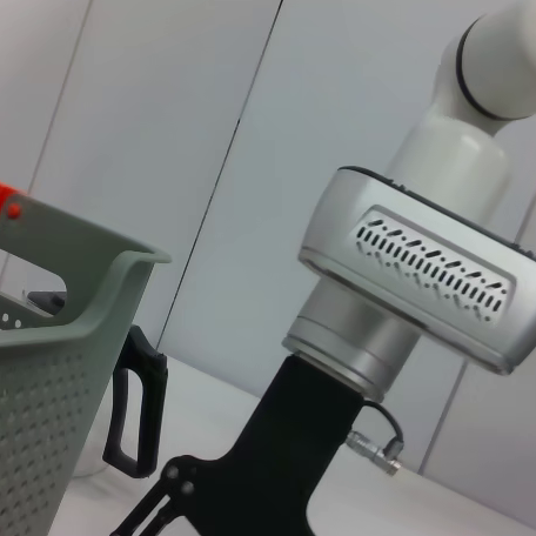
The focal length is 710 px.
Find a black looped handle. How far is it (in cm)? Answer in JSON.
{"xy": [138, 359], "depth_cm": 51.7}
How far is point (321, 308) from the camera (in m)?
0.375
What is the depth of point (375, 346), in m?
0.363
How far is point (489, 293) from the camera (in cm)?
32.4
